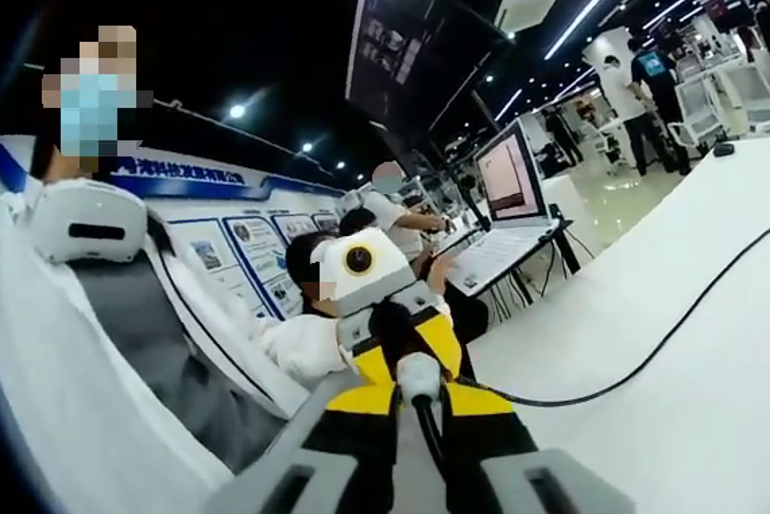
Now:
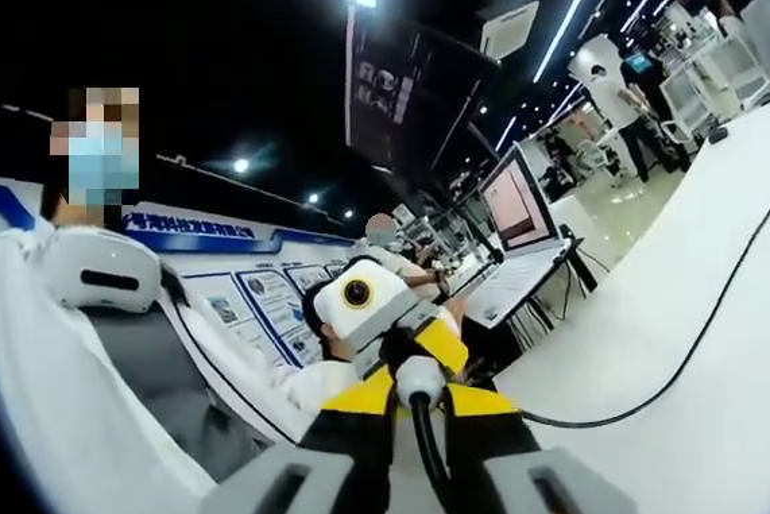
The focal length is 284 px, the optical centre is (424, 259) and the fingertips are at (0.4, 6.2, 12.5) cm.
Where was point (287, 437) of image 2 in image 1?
[264, 392]
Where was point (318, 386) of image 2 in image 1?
[297, 342]
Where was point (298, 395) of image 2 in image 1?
[277, 350]
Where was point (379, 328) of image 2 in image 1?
[372, 298]
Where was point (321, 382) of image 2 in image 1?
[300, 338]
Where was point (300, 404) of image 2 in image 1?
[277, 359]
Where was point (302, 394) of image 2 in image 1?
[281, 349]
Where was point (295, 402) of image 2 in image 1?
[273, 357]
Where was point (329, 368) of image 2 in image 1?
[310, 324]
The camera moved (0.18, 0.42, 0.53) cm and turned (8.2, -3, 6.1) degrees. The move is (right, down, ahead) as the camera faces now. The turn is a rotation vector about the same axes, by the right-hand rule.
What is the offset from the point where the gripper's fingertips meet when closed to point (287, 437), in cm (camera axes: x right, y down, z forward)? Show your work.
Match in image 1: (264, 392)
Lens distortion: too large to triangulate
Estimated depth ≈ 23.3 cm
Right of the camera ≈ -14.6 cm
Down from the camera ≈ 19.1 cm
Offset = (right, down, depth) − fingertips = (-14.6, 19.1, 23.3) − (0.4, 6.2, 12.5) = (-15.0, 12.9, 10.8) cm
Between the fingers? no
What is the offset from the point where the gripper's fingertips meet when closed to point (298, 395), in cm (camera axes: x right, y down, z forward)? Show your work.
Match in image 1: (277, 350)
Lens distortion: too large to triangulate
Estimated depth ≈ 28.8 cm
Right of the camera ≈ -15.1 cm
Down from the camera ≈ 16.4 cm
Offset = (right, down, depth) − fingertips = (-15.1, 16.4, 28.8) − (0.4, 6.2, 12.5) = (-15.5, 10.2, 16.3) cm
Between the fingers? no
